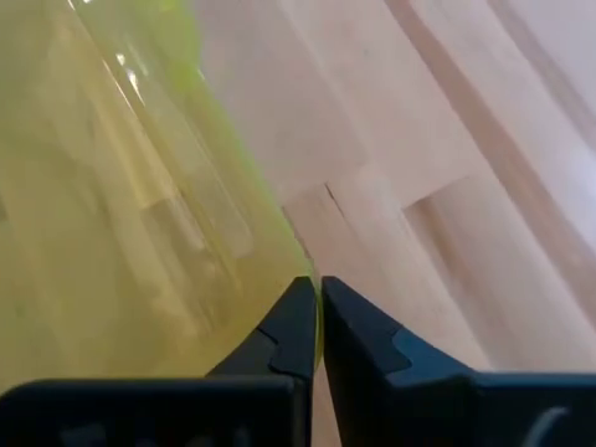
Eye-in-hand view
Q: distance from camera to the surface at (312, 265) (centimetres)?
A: It's roughly 15.3 cm from the lens.
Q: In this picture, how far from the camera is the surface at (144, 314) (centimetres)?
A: Somewhere near 14.2 cm.
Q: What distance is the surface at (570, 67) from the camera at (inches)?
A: 7.4 in from the camera.
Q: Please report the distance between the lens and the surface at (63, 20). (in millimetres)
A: About 163 mm from the camera.
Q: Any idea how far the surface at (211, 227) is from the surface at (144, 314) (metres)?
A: It comes to 0.039 m.
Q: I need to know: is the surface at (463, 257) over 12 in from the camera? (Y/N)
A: N
